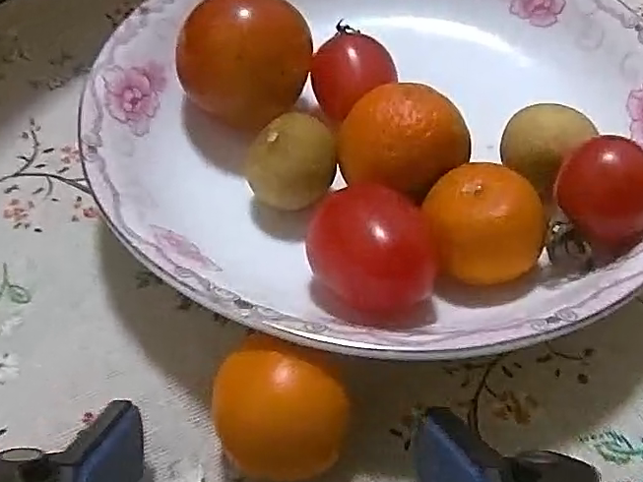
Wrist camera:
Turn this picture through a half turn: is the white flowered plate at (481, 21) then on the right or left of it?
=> left
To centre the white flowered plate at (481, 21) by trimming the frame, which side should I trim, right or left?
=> left
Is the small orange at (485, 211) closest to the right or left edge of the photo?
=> right
